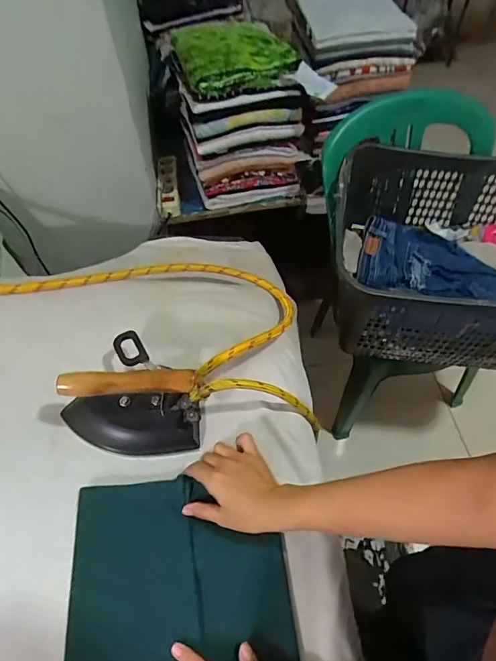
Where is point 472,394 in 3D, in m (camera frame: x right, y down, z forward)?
(0.731, 0.209, 1.407)

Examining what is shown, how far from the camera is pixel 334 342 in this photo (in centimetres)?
161.8

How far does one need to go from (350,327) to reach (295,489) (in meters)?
0.513

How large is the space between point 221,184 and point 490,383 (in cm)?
104.4

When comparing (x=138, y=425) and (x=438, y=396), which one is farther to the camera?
(x=438, y=396)

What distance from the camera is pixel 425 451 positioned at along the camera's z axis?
148.7cm

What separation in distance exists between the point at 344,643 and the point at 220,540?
7.16 inches

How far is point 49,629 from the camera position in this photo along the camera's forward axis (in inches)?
19.01

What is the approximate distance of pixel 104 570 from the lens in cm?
52.1

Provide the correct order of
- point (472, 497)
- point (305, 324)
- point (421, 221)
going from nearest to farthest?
point (472, 497) < point (421, 221) < point (305, 324)

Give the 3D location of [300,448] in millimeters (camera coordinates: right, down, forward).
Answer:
(76, 172, 627)

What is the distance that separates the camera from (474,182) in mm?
1036

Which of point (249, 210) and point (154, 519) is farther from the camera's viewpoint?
point (249, 210)

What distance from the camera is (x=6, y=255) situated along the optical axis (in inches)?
39.88

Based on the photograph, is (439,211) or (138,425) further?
(439,211)

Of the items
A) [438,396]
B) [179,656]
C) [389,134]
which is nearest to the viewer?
[179,656]

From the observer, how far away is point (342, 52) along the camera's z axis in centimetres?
104.5

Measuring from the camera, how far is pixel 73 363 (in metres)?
0.658

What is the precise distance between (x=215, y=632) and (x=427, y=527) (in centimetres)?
27.3

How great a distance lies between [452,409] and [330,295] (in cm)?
56.3

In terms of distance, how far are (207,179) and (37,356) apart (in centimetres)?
62.5

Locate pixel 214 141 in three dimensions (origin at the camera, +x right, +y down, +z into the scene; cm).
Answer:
(-7.5, -42.9, 98.1)

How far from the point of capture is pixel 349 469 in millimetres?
1552
